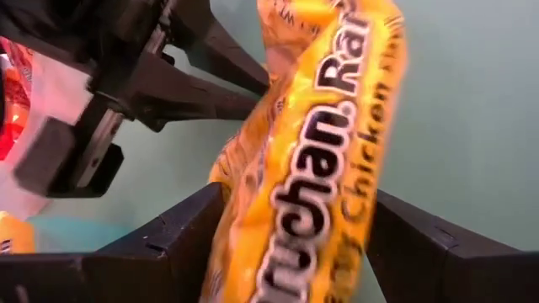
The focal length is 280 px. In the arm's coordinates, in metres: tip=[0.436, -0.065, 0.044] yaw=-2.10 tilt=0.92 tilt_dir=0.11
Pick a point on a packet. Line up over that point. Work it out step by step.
Packet: pixel (320, 151)
Where the gripper would land: (337, 209)
Offset right in the image ≈ 0.029 m (measured parallel to the ground, though from here the point appears left of the landing spot)
Offset up in the image ≈ 0.004 m
Image right, in the arm's axes = (cos(yaw), sin(yaw)) = (cos(-2.10), sin(-2.10)) = (-0.505, -0.863)
Image up, in the arm's axes = (-sin(yaw), cos(yaw)) = (0.863, -0.505)
Move = offset right × image right + offset up × image up = 0.029 × (-0.505, -0.863) + 0.004 × (0.863, -0.505) = (-0.011, -0.027) m
Target = tip + move = (0.436, -0.065) + (-0.011, -0.027) = (0.425, -0.092) m
Distance to move = √((-0.011)² + (-0.027)²) = 0.029 m
Lined up to begin with (within 0.02 m)? 0.029 ≥ 0.02, so no
